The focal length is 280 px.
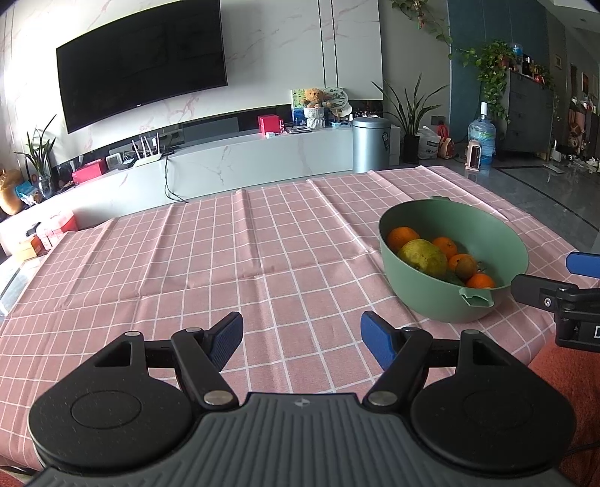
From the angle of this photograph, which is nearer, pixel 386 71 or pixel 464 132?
pixel 386 71

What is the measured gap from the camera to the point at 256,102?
5.630 ft

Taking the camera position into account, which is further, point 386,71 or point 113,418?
point 386,71

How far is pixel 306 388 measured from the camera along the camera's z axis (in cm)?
23.9

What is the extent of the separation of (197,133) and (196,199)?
494 millimetres

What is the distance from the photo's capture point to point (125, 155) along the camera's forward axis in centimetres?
160.8

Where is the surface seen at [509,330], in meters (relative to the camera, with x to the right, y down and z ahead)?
(0.249, 0.097, 0.256)

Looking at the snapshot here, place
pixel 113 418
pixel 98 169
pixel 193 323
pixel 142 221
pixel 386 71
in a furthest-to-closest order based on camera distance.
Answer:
1. pixel 386 71
2. pixel 98 169
3. pixel 142 221
4. pixel 193 323
5. pixel 113 418

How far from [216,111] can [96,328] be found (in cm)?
175.3

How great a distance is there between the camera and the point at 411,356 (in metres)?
0.079

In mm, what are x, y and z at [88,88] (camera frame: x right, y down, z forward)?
(-1383, -1053, 1192)

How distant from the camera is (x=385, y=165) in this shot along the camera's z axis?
1693 millimetres

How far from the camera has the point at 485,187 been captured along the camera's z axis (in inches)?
63.99

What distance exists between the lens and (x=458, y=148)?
7.301ft

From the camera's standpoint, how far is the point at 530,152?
7.912 ft

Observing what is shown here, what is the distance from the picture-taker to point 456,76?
6.187 feet

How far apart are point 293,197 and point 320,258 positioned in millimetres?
233

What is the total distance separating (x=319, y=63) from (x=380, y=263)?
185.1 cm

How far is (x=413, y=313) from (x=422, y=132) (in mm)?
2169

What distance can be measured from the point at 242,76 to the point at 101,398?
198.0cm

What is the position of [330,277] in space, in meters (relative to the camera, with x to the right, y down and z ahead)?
(0.040, 0.036, 0.369)

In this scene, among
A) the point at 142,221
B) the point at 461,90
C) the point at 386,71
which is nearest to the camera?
the point at 142,221

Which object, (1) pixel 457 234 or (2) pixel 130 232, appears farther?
(2) pixel 130 232
